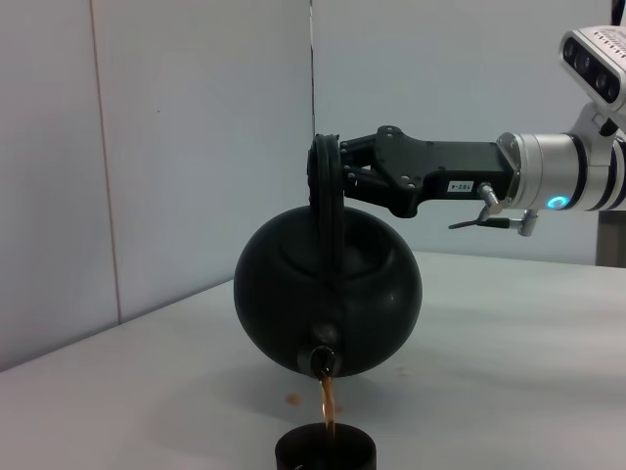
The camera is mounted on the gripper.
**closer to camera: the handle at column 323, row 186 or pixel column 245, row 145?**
Looks like the handle at column 323, row 186.

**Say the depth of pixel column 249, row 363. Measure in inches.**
Depth: 19.5 inches.

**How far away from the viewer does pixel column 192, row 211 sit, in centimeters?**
Its depth is about 69.7 centimeters.

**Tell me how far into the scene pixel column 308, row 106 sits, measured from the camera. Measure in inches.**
It's 35.6 inches away.

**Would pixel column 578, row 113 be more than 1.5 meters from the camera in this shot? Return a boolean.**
false

